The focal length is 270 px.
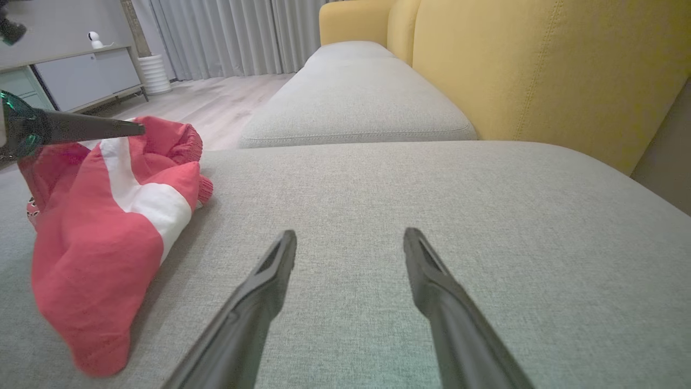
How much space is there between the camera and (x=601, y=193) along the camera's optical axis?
0.28 meters

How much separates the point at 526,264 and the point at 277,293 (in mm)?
195

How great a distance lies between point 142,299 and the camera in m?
0.17

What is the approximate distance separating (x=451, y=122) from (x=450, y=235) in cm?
44.2

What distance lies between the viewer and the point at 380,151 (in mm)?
378

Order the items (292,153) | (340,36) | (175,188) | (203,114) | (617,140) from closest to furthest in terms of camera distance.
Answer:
(175,188), (292,153), (617,140), (203,114), (340,36)

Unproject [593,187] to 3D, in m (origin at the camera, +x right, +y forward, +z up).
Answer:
(0.276, 0.287, 0.031)

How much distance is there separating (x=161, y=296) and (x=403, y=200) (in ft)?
0.71

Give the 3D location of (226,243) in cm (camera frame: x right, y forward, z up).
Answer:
(-10.0, 22.3, -2.3)

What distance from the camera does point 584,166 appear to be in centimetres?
33.8

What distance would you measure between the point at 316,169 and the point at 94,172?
20.4 cm

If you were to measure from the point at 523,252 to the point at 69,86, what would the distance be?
2838 millimetres

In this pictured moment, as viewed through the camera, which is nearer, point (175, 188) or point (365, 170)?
point (175, 188)

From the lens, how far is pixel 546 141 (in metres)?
0.50

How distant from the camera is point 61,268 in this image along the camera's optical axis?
14.1 cm

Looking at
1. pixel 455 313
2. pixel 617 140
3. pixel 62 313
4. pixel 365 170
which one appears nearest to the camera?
pixel 455 313

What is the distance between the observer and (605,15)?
1.240ft

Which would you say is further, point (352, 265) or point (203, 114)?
point (203, 114)

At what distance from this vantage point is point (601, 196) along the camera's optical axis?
0.27 m

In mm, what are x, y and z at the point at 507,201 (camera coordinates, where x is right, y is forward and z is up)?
(159, 261, 14)

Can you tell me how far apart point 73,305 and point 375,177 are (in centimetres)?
26.2

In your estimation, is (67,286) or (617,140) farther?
(617,140)

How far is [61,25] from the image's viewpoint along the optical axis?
6.651ft
